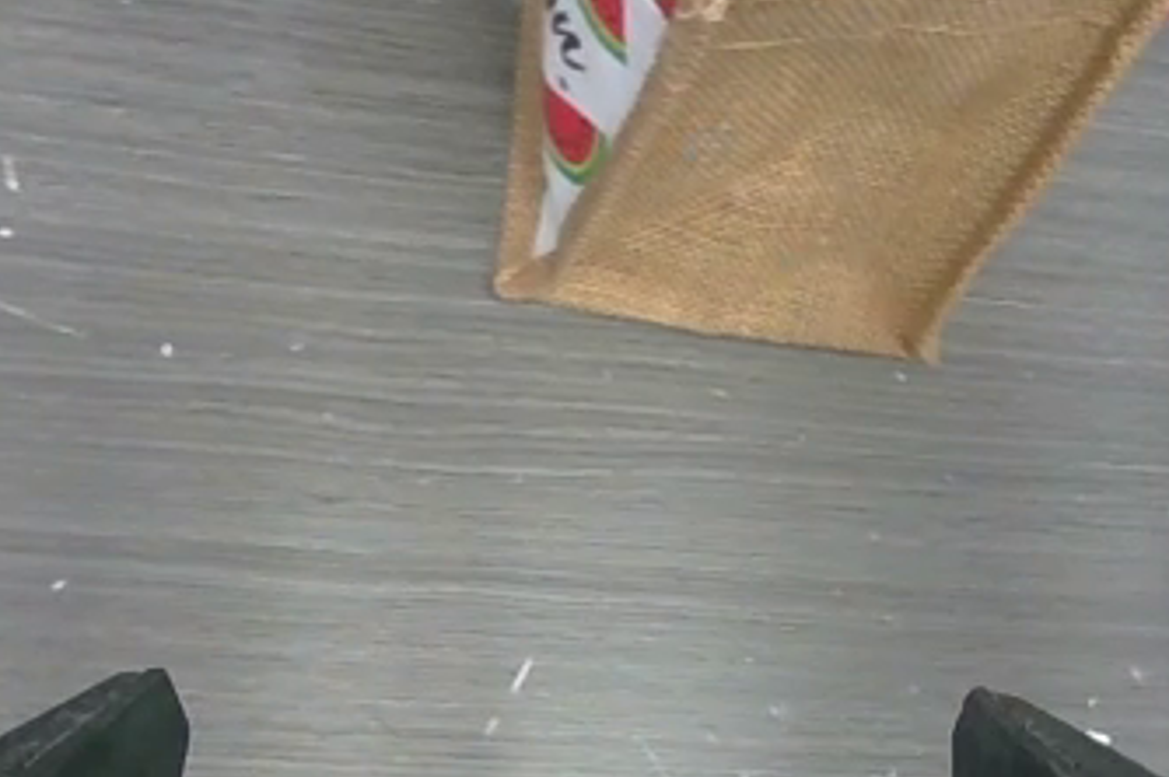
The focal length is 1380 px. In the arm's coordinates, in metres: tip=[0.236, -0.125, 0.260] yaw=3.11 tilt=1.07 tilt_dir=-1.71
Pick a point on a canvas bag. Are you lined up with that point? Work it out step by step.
Canvas bag: at (761, 159)
Going straight down, the gripper lands at: (394, 765)
Gap right in the image: about 0.085 m
Gap up in the image: about 0.158 m
Image right, in the arm's axes = (cos(yaw), sin(yaw)) = (cos(3.11), sin(3.11)) = (-1.000, 0.032)
Image up, in the arm's axes = (-sin(yaw), cos(yaw)) = (-0.032, -1.000)
Move = gap right * image right + gap up * image up = 0.085 * (-1.000, 0.032) + 0.158 * (-0.032, -1.000) = (-0.090, -0.155) m
Goal = tip + move = (0.236, -0.125) + (-0.090, -0.155) = (0.146, -0.280) m
Length of the move = sqrt((-0.090)^2 + (-0.155)^2) = 0.179 m
Lined up (within 0.02 m)? 0.179 >= 0.02, so no
